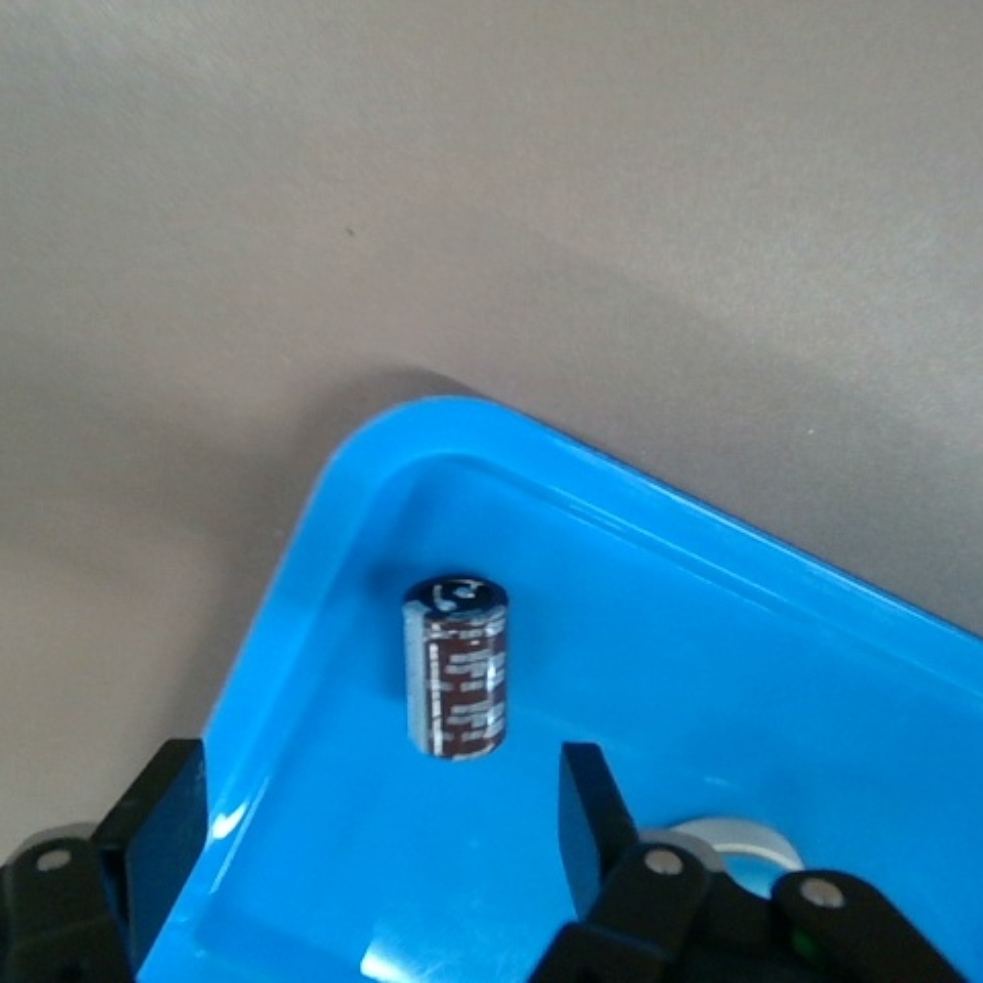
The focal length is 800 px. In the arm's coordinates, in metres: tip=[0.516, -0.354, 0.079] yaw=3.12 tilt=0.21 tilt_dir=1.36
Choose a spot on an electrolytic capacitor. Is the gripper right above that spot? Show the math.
Electrolytic capacitor: pixel (457, 668)
Where the gripper would land: (402, 658)
Gap right in the image ≈ 0.015 m
Gap up in the image ≈ 0.000 m
Image right, in the arm's axes = (cos(yaw), sin(yaw)) = (cos(3.12), sin(3.12)) = (-1.000, 0.022)
Image up, in the arm's axes = (-sin(yaw), cos(yaw)) = (-0.022, -1.000)
Move = gap right × image right + gap up × image up = 0.015 × (-1.000, 0.022) + 0.000 × (-0.022, -1.000) = (-0.015, 0.000) m
Goal = tip + move = (0.516, -0.354) + (-0.015, 0.000) = (0.501, -0.354) m
Distance to move = √((-0.015)² + 0.000²) = 0.015 m
Lined up (within 0.02 m)? 0.015 < 0.02, so yes
